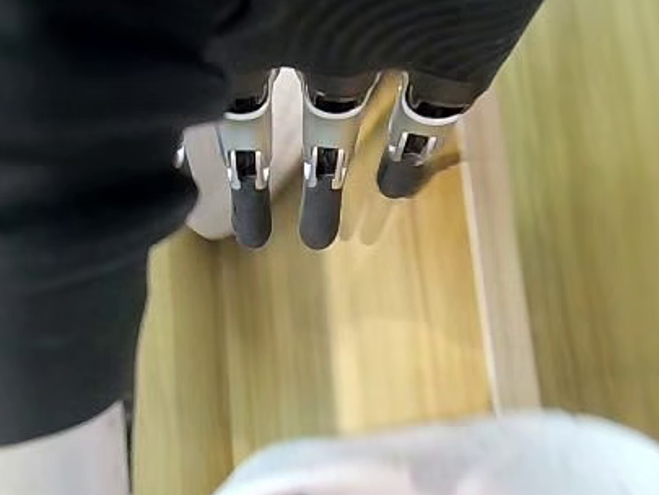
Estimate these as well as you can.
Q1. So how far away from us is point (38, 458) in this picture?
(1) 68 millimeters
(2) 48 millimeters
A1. (2)

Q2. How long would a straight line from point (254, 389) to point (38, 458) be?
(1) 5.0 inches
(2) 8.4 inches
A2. (2)

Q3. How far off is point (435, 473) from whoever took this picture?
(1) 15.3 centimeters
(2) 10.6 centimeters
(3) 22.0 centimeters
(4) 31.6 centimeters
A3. (2)

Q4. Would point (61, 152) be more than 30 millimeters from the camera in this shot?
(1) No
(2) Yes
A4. (2)

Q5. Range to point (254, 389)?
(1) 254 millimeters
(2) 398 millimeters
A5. (1)

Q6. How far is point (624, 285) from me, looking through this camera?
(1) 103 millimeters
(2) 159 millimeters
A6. (2)

